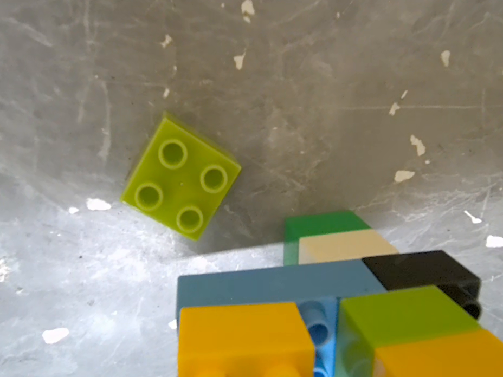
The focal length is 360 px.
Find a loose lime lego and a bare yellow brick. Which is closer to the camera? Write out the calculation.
Loose lime lego: at (181, 177), depth ≈ 12.7 cm
Bare yellow brick: at (243, 343), depth ≈ 8.6 cm
Comparison: 8.6 < 12.7
Closer: bare yellow brick
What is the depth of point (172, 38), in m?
0.13
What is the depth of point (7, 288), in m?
0.15
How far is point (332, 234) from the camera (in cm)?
14.7
